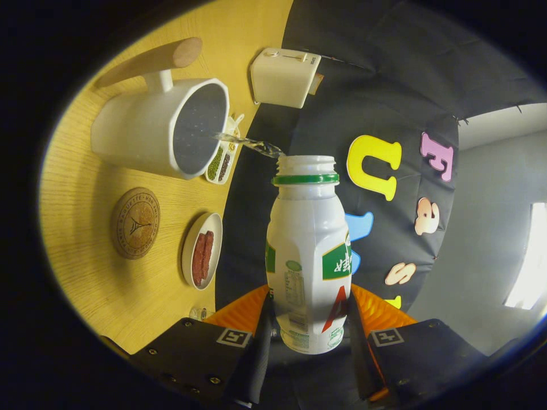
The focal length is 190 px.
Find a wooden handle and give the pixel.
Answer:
(164, 58)

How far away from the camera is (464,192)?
87.7 centimetres

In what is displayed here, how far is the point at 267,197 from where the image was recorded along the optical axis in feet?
2.696

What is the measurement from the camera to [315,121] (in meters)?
0.820

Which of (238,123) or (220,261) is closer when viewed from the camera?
(238,123)

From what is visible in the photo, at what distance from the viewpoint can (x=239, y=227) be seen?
82.3 cm

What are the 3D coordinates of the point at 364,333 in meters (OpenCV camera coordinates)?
(0.039, 0.072, 0.061)

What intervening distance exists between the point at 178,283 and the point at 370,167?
0.954 m

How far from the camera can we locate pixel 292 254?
0.092 metres

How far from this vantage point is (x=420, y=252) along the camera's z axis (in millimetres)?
837

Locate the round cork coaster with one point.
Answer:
[135, 223]

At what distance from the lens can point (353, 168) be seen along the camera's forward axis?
2.724 feet

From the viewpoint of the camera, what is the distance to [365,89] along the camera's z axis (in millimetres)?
808

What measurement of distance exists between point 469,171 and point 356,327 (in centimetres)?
182.1

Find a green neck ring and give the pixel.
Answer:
[306, 180]

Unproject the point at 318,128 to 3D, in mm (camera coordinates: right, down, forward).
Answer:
(198, -431, 821)

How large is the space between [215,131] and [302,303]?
0.181 metres

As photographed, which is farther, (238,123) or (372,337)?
(238,123)

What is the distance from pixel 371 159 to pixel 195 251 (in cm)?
89.5

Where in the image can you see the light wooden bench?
(81,250)
